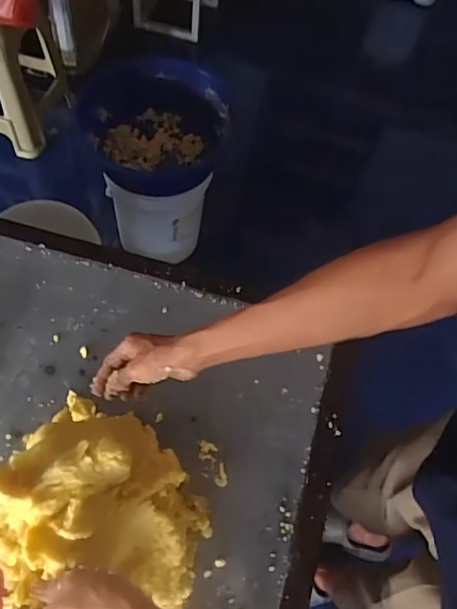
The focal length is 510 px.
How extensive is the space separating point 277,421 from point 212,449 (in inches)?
4.02

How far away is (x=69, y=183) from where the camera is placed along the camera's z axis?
213.1 centimetres

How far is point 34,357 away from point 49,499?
1.031ft

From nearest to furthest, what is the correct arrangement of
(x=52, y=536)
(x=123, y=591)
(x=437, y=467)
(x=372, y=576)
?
(x=123, y=591) → (x=52, y=536) → (x=437, y=467) → (x=372, y=576)

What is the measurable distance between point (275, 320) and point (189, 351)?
4.11 inches

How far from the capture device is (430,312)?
0.451 m

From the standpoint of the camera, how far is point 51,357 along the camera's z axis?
753 mm

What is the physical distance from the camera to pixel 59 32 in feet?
6.857

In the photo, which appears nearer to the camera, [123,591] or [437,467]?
[123,591]

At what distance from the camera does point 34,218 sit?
1279 mm

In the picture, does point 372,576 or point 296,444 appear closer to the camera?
point 296,444

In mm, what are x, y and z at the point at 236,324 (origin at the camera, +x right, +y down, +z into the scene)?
(5, 23, 525)

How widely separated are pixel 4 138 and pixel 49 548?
1.793 meters

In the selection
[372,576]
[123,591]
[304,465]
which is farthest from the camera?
[372,576]

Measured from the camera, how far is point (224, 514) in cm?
66.4

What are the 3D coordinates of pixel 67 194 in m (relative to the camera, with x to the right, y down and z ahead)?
(-0.693, -0.459, 2.151)

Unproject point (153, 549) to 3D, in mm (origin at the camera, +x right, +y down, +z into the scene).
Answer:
(-87, 282, 560)

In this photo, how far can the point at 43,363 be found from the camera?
2.449 ft

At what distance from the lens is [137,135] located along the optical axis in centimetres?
148.0

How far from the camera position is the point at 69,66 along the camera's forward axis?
2.220 metres

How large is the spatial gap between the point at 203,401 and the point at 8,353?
1.001ft

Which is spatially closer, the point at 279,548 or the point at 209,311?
the point at 279,548

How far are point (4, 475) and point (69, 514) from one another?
2.97 inches
